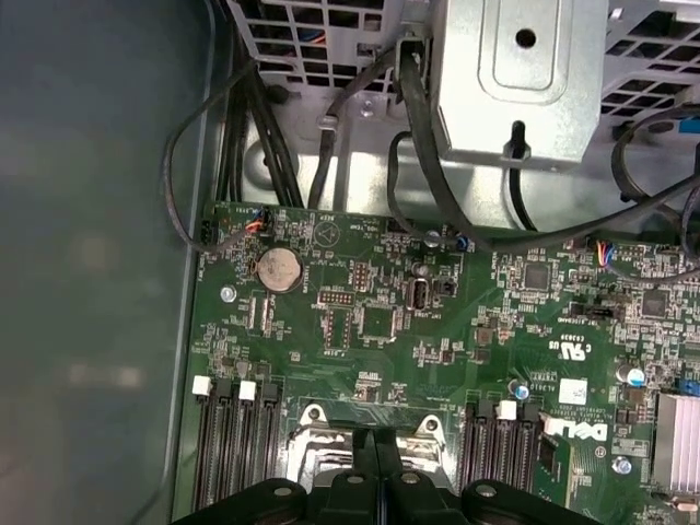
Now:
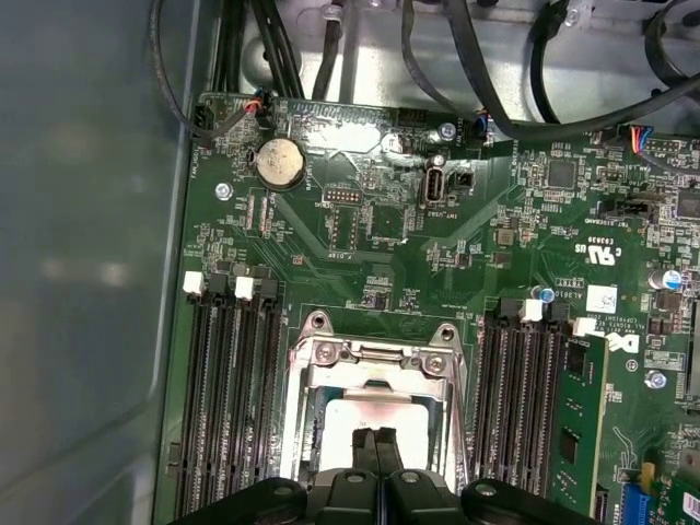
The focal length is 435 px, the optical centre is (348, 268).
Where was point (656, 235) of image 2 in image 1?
[623, 333]
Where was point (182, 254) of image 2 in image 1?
[190, 351]
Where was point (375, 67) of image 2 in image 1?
[367, 171]
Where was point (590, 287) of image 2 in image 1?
[562, 380]
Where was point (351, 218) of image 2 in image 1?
[344, 318]
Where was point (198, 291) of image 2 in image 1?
[205, 393]
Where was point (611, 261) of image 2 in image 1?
[582, 357]
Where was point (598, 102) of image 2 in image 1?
[572, 203]
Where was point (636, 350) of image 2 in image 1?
[604, 438]
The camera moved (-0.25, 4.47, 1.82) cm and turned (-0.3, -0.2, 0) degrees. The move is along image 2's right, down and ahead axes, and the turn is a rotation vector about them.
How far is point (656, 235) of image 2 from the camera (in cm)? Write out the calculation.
In image 1: (623, 333)
Lens distortion: small
Without the rotation = (623, 333) rotated by (0.3, 0.2, 0) degrees = (625, 331)
Disparity in y = 331 - 235 = 96 px
Pixels from centre = 331 - 268 = 63 px
Depth = (focal length * move down - pixels from centre * move ahead) / disparity = (435 * 4.47 - 63 * 1.82) / 96 = (1944.45 - 114.66) / 96 = 1829.79 / 96 = 19.1 cm
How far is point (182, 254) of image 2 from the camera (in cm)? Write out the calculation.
In image 1: (190, 351)
Lens distortion: small
Without the rotation = (190, 351) rotated by (0.3, 0.2, 0) degrees = (192, 349)
Disparity in y = 349 - 254 = 95 px
Pixels from centre = 349 - 268 = 81 px
Depth = (focal length * move down - pixels from centre * move ahead) / disparity = (435 * 4.47 - 81 * 1.82) / 95 = (1944.45 - 147.42) / 95 = 1797.03 / 95 = 18.9 cm
